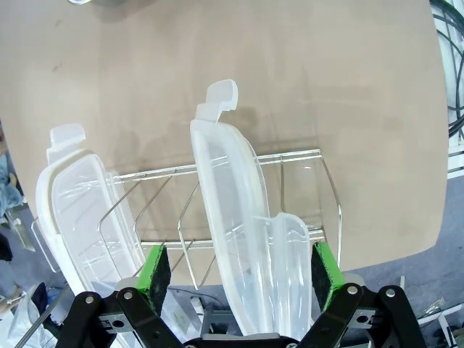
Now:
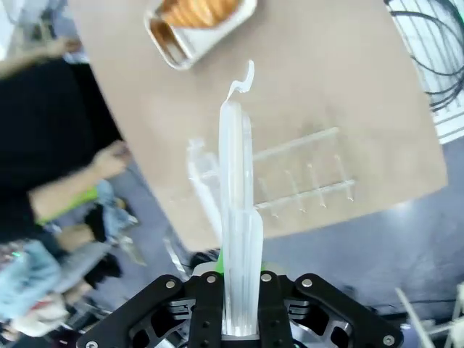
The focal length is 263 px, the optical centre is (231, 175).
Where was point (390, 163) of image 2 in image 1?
[378, 214]
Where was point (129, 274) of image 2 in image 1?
[18, 259]
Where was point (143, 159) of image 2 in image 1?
[11, 142]
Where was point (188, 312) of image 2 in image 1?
on the gripper
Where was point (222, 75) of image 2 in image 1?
[144, 23]
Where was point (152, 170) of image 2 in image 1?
[21, 159]
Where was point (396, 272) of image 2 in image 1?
hidden
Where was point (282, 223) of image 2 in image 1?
[196, 272]
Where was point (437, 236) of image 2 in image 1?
hidden
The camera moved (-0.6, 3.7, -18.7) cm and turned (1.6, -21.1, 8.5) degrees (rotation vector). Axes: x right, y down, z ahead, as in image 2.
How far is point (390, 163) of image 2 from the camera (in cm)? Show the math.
Same point in image 1: (378, 214)
Lens distortion: too large to triangulate
Depth by eye ≈ 36.5 cm
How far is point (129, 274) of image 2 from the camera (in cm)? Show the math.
Same point in image 1: (18, 259)
Lens distortion: too large to triangulate
Depth by eye ≈ 283.8 cm
